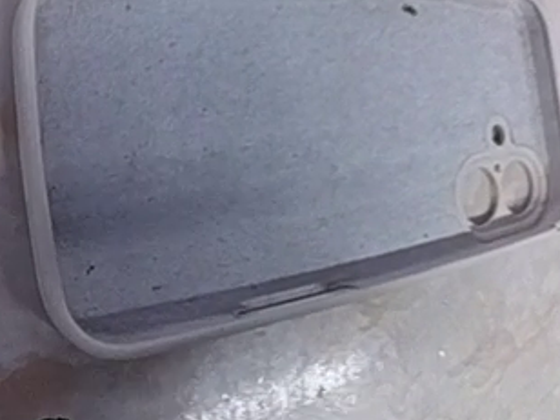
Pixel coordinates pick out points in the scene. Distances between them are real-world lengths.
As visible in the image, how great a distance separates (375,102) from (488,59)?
4.6cm

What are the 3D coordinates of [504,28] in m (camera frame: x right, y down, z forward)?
(0.068, -0.055, 0.183)

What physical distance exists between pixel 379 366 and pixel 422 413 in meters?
0.022

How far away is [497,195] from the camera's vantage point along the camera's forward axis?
181mm

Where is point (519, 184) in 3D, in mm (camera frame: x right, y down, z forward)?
(72, -7, 186)

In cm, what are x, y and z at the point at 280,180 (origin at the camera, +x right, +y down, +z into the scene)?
(0.0, -0.7, 14.5)

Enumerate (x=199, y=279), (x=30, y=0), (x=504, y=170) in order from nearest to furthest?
1. (x=30, y=0)
2. (x=199, y=279)
3. (x=504, y=170)

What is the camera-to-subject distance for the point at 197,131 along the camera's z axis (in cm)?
13.5

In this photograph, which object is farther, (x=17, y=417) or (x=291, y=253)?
(x=291, y=253)

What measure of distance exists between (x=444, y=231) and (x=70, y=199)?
98mm

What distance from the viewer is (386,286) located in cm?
15.9

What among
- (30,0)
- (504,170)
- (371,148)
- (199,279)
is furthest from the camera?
(504,170)

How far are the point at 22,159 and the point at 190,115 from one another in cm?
3.6

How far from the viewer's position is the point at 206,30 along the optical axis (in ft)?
0.442

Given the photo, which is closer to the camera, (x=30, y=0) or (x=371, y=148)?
(x=30, y=0)

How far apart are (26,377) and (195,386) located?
0.119ft

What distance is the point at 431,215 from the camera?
16.8cm

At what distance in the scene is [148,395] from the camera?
130mm

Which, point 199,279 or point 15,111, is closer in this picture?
point 15,111

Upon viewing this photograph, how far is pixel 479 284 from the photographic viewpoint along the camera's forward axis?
17.7cm

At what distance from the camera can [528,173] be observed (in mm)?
188

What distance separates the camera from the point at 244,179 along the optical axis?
0.461 ft
